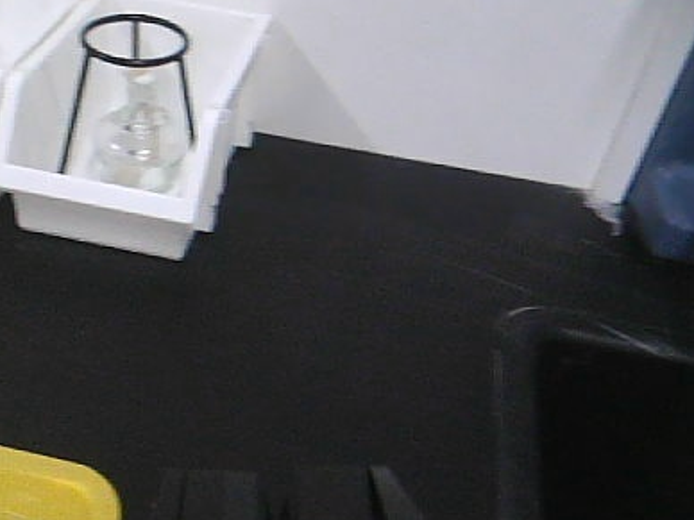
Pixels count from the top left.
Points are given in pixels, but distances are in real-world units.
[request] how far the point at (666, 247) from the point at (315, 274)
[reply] approx 28.3 centimeters
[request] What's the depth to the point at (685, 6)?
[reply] Roughly 72.3 centimeters.
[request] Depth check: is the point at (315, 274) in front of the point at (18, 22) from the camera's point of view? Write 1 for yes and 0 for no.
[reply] 1
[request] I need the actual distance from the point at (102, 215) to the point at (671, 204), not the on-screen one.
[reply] Roughly 45.1 centimeters.
